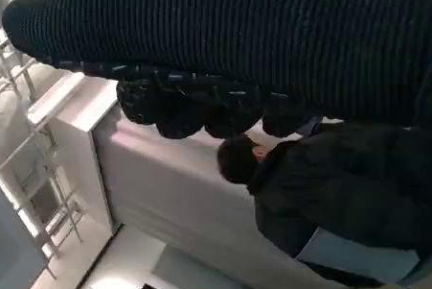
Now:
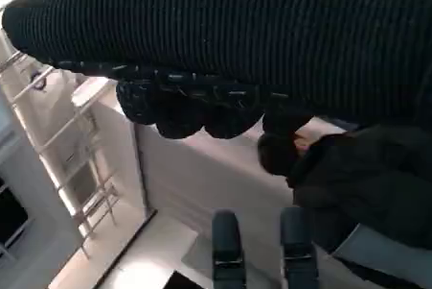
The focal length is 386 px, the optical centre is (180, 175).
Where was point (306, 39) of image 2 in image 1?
on the gripper
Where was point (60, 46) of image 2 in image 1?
on the gripper
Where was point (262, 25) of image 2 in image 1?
on the gripper
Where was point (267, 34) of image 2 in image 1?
on the gripper
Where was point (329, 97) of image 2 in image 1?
on the gripper
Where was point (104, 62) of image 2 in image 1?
on the gripper
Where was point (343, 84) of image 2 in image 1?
on the gripper
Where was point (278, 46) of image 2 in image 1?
on the gripper
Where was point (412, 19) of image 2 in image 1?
on the gripper
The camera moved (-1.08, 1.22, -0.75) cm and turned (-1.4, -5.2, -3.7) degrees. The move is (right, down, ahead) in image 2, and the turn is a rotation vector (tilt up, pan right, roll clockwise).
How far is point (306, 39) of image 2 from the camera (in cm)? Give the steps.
Match in image 1: it moves with the camera, so can't triangulate
Depth ≈ 6.2 cm
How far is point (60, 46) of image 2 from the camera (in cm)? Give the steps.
Match in image 1: it moves with the camera, so can't triangulate
Depth ≈ 8.1 cm
